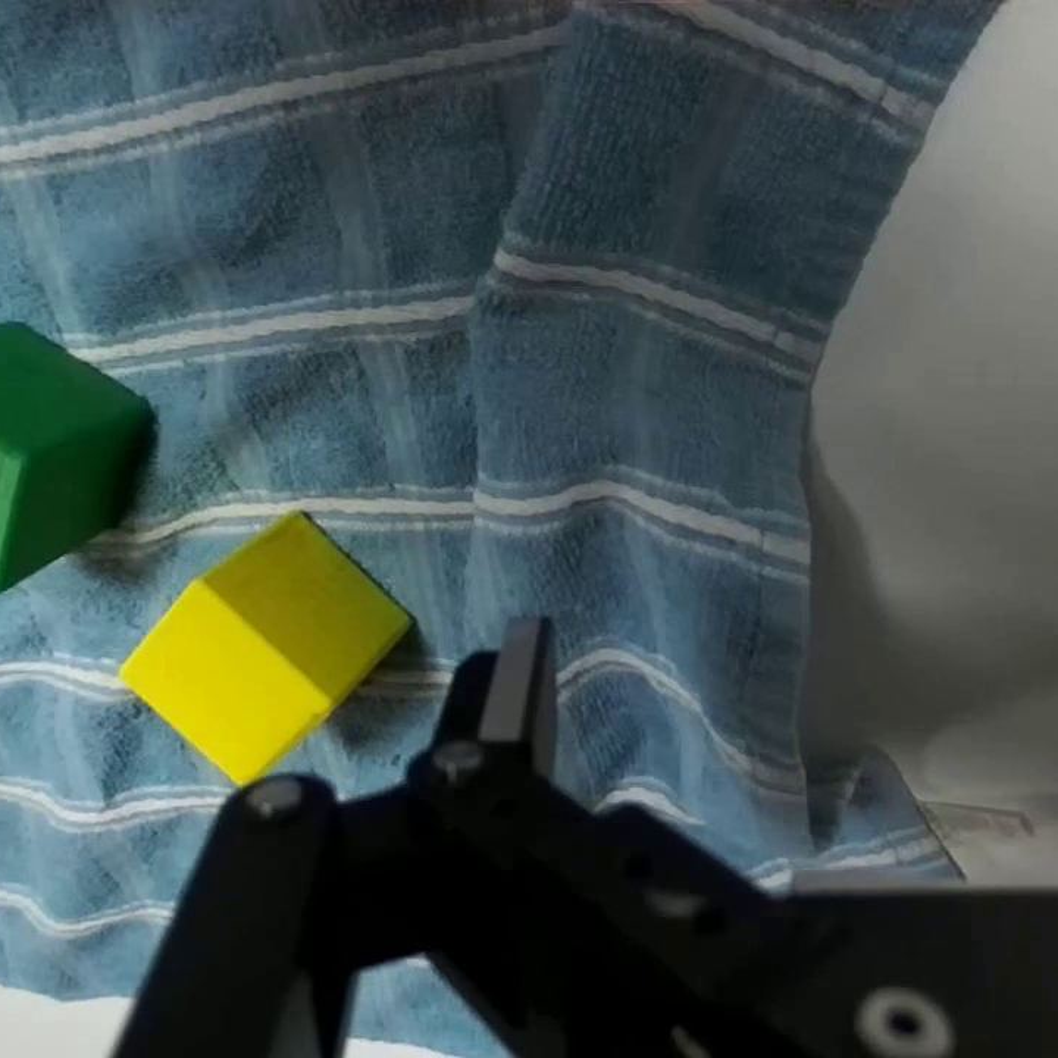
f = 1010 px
If this shot were printed on clear film and looked at from the back, would the green block at pixel [5, 431] appear on the left or right of the yellow cube at pixel [279, 629]?

right

Would a leftward swipe starting at the yellow cube at pixel [279, 629], as seen by the camera, head toward the green block at pixel [5, 431]?

yes

Reading the image line by line, starting at the top like a page of text, which of the green block at pixel [5, 431] or the yellow cube at pixel [279, 629] comes later?

the yellow cube

